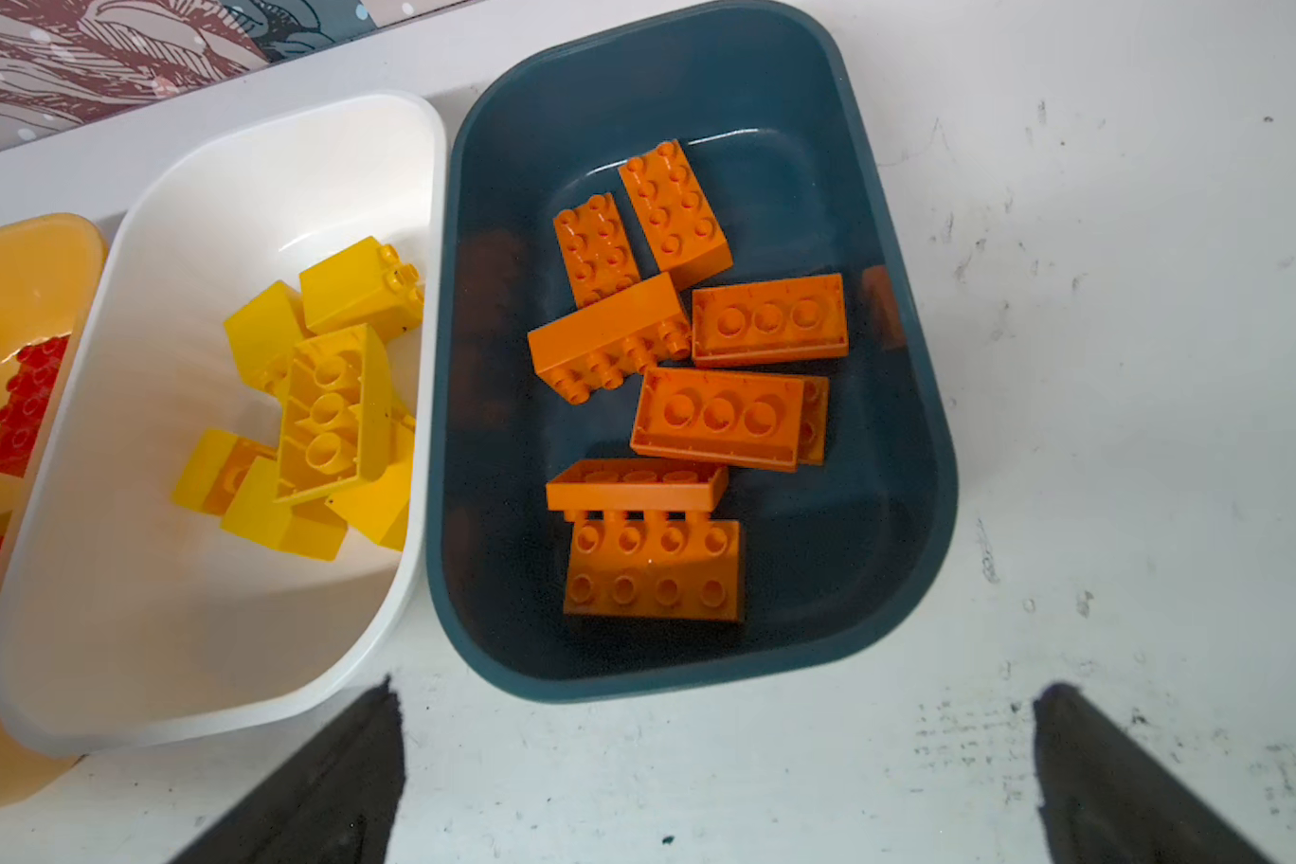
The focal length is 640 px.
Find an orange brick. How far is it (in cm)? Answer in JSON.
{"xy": [687, 241], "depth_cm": 28.2}
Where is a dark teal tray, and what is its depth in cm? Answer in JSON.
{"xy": [725, 75], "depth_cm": 29.4}
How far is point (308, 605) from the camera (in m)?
0.269
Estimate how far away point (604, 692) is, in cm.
17.4
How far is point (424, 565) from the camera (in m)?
0.206
